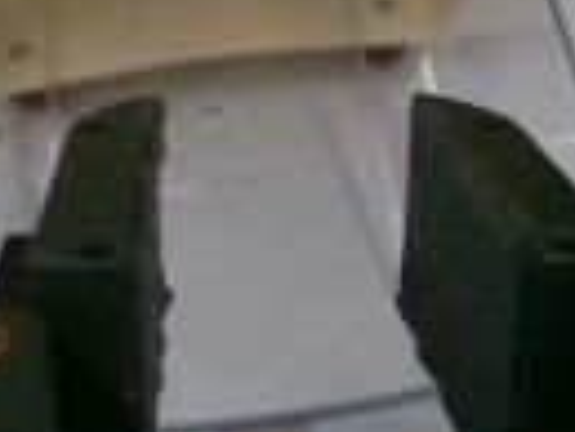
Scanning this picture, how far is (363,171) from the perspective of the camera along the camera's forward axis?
0.794 feet

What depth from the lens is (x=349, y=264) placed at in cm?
22.6

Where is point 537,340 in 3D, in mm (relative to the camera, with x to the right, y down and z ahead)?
(19, 9, 77)

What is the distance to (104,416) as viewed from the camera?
76 mm

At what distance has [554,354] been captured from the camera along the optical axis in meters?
0.077

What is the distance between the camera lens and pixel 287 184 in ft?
0.784

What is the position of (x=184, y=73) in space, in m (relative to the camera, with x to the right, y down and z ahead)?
(-0.028, -0.039, 0.261)

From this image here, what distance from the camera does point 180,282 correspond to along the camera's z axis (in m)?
0.223

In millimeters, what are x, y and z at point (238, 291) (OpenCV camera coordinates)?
(-12, 17, 222)

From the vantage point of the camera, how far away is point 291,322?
217 mm

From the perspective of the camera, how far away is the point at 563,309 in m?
0.076

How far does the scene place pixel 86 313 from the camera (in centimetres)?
7.4
